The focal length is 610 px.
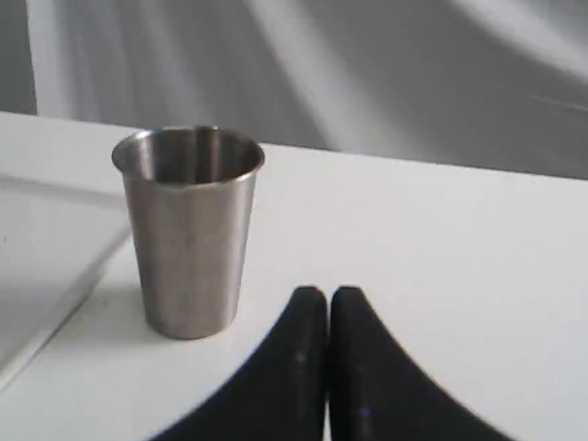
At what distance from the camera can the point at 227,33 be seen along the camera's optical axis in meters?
1.332

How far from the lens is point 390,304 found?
469 mm

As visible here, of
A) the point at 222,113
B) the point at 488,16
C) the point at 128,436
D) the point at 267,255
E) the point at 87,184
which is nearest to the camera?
the point at 128,436

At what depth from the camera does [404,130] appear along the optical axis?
4.514 feet

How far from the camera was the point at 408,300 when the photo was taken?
1.558 ft

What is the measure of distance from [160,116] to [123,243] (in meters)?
1.012

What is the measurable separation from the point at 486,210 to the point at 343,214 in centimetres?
15.1

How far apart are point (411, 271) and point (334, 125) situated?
925 millimetres

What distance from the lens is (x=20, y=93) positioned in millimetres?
1437

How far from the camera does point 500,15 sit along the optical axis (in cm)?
121.4

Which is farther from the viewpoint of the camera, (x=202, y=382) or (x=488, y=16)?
(x=488, y=16)

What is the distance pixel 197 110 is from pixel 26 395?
113.1 centimetres

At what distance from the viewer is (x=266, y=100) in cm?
139.5

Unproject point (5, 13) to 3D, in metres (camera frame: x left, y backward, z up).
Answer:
(0.630, -1.362, 0.454)

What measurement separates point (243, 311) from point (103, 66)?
113.9cm

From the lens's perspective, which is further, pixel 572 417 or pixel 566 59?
pixel 566 59

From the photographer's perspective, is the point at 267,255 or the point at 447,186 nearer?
the point at 267,255

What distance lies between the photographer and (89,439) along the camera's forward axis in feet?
1.146

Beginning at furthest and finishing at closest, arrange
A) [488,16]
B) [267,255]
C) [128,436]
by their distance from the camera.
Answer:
1. [488,16]
2. [267,255]
3. [128,436]

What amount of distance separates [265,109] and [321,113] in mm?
130

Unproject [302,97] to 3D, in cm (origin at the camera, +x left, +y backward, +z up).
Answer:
(-1.8, -137.4, 27.8)

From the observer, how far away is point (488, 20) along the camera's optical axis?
122.3cm

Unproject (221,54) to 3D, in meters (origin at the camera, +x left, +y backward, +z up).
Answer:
(0.162, -1.362, 0.371)
